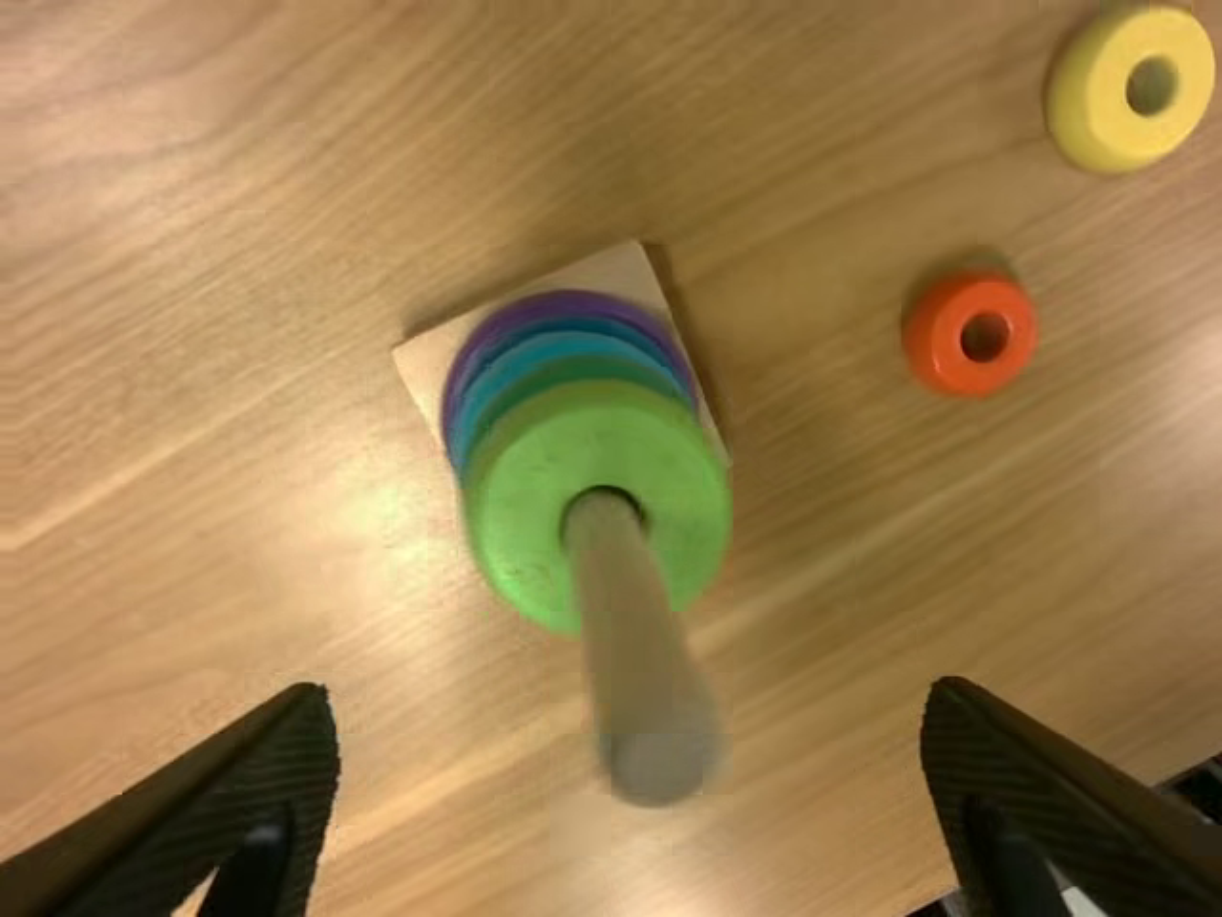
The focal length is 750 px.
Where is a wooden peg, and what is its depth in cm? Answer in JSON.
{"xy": [638, 671], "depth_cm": 9.2}
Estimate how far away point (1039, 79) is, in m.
0.246
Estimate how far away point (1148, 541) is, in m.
0.303
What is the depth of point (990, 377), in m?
0.253
